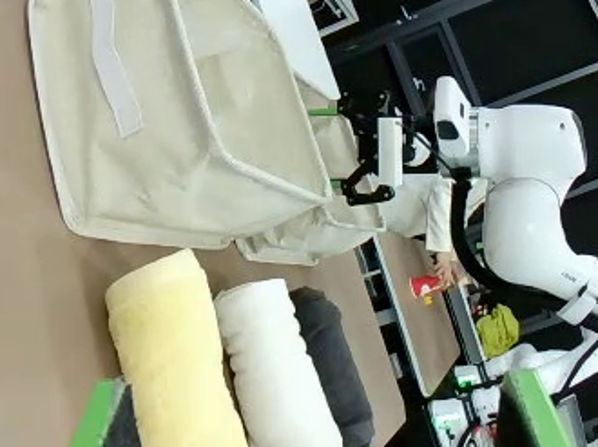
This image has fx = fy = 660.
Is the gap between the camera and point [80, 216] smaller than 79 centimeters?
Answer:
Yes.
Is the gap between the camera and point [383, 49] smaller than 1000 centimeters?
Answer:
Yes.
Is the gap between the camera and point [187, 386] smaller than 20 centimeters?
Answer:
No.
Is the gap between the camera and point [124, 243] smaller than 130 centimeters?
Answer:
Yes.
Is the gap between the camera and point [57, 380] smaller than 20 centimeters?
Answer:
No.
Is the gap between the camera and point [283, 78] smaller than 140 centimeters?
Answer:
Yes.
